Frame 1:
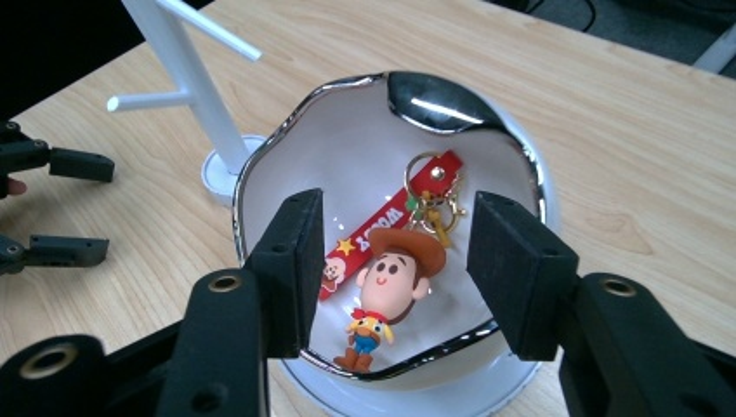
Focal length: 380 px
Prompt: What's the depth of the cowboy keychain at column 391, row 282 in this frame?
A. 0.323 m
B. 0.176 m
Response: B. 0.176 m

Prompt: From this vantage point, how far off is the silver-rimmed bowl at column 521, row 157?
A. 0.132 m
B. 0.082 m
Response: A. 0.132 m

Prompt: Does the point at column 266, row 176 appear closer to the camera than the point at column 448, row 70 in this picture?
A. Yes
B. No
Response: A. Yes

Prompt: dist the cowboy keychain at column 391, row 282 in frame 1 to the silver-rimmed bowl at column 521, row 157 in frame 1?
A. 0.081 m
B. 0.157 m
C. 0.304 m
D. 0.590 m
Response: A. 0.081 m

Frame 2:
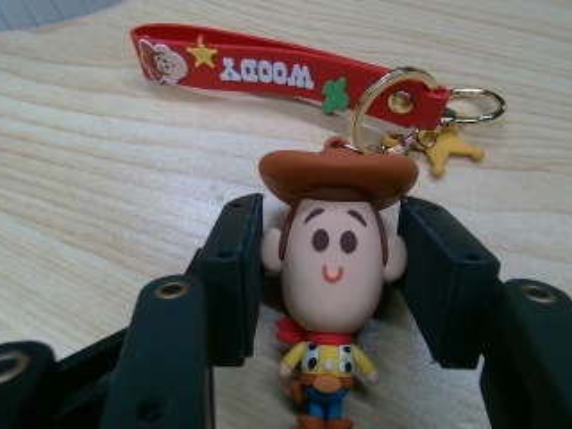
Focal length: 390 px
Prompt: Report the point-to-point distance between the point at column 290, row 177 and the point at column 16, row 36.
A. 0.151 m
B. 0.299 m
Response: A. 0.151 m

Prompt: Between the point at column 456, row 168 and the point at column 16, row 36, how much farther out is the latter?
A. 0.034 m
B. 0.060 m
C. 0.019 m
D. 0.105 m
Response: A. 0.034 m

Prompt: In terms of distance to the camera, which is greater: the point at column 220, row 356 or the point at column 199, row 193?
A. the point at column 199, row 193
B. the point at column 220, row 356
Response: A. the point at column 199, row 193

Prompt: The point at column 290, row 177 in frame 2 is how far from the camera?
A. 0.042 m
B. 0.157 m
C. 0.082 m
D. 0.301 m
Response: C. 0.082 m

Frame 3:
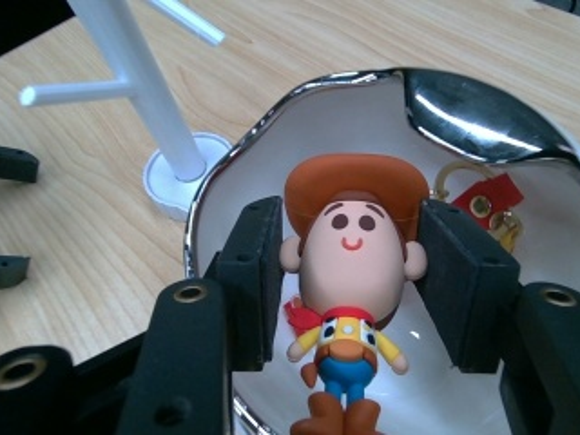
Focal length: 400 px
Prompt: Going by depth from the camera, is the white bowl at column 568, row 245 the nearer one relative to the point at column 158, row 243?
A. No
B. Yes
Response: B. Yes

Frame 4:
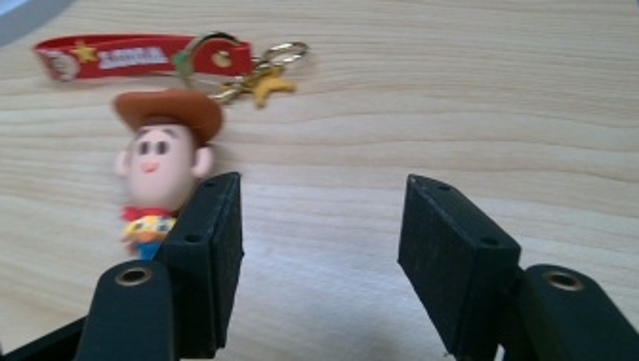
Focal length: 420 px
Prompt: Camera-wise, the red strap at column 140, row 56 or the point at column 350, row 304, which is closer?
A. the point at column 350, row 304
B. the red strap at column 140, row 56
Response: A. the point at column 350, row 304

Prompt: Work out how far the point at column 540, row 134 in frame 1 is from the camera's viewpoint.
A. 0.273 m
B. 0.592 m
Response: A. 0.273 m

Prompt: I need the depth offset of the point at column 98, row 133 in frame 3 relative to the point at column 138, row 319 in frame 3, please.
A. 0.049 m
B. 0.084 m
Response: B. 0.084 m

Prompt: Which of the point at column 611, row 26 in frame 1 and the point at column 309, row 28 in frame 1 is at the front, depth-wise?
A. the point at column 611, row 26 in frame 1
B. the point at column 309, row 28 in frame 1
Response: B. the point at column 309, row 28 in frame 1

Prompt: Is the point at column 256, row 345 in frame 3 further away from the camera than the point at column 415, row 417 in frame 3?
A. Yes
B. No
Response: B. No

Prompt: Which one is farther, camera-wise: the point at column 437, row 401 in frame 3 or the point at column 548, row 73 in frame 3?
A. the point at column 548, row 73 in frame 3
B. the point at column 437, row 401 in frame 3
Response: A. the point at column 548, row 73 in frame 3

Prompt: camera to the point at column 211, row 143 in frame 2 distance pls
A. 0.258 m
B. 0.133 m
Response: B. 0.133 m

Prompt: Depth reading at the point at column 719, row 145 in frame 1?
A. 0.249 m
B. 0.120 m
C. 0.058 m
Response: A. 0.249 m

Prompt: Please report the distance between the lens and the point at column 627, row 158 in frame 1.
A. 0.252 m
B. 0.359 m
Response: A. 0.252 m

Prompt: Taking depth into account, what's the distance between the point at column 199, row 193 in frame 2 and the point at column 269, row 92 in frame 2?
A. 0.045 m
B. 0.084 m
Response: A. 0.045 m

